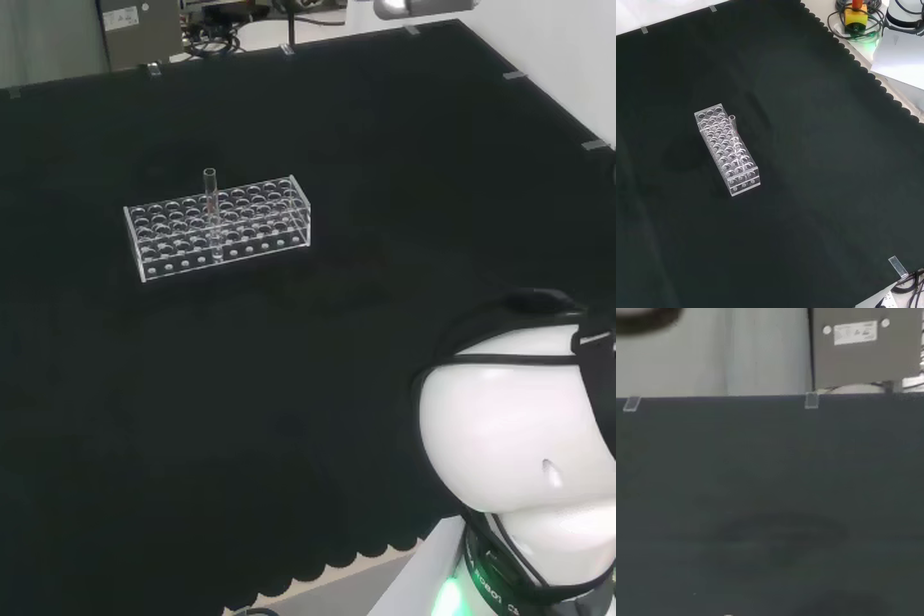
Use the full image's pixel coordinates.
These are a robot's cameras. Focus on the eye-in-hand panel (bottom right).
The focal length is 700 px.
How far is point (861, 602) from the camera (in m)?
0.696
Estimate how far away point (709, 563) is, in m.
0.748
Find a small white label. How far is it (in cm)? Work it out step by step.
Position in the image: (850, 330)
Endpoints: (833, 335), (877, 330)
Span in pixels = √((877 − 833)² + (335 − 330)²) = 44 px
Actual span ≈ 13.4 cm
Depth = focal length × actual span ÷ span in pixels = 700 × 13.4 ÷ 44 = 213.2 cm
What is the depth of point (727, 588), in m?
0.716
